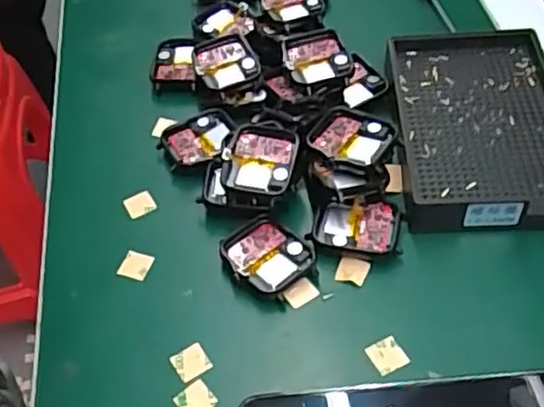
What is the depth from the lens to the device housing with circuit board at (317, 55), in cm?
38.6
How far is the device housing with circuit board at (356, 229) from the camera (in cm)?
34.3
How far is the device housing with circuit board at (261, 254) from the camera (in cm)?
33.8
